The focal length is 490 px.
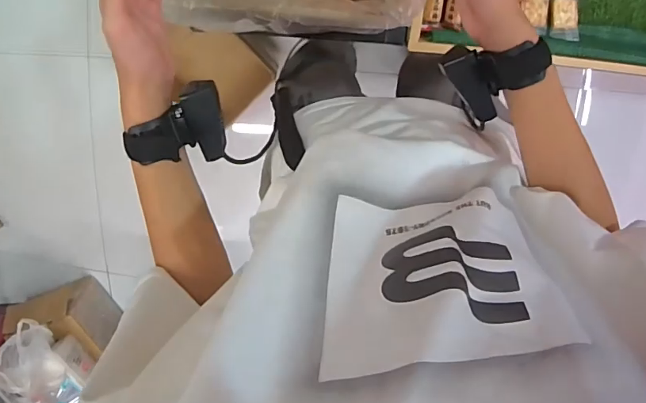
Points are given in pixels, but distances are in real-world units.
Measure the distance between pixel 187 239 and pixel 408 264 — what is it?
0.21 meters

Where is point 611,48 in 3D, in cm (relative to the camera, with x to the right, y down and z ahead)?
(53.4, -24.6, 74.2)

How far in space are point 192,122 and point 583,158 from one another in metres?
0.35

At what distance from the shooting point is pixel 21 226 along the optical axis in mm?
1584

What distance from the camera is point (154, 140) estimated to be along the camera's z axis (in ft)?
1.28

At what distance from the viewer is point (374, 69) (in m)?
1.31

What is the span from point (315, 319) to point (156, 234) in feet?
0.65

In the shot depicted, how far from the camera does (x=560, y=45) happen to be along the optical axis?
74.0cm

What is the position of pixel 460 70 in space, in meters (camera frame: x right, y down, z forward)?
(0.121, -0.110, 0.400)

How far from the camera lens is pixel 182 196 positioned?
42.4 centimetres

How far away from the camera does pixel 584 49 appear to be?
0.74 metres

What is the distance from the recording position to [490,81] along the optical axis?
40.0cm

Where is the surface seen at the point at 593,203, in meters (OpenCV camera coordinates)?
(0.241, 0.013, 0.390)

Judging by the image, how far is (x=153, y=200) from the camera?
1.375ft

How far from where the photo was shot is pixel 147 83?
0.37 meters
